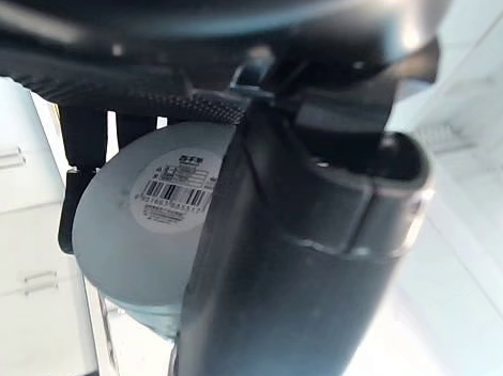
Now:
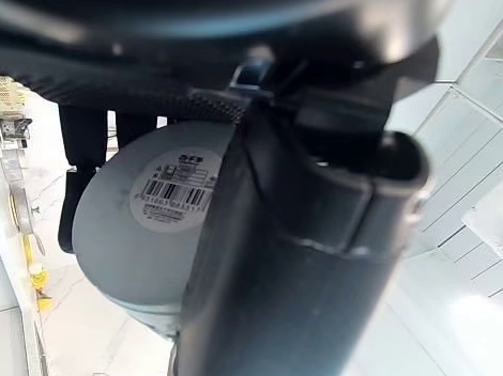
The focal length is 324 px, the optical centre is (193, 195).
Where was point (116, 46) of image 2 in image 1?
on the gripper
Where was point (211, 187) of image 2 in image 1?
moved
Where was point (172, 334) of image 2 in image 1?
on the gripper
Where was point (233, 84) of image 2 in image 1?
on the gripper
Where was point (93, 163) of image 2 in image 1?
on the gripper
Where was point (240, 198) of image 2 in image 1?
on the gripper
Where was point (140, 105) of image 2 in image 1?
on the gripper
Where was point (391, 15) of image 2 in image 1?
on the gripper
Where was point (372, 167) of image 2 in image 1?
on the gripper
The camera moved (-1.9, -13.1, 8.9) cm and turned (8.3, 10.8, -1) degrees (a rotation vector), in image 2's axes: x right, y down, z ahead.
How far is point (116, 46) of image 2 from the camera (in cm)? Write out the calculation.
Same point in image 1: it moves with the camera, so can't triangulate
Depth by eye ≈ 4.8 cm
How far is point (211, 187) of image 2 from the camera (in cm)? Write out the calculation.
Same point in image 1: it moved, so can't triangulate
Depth by eye ≈ 9.6 cm
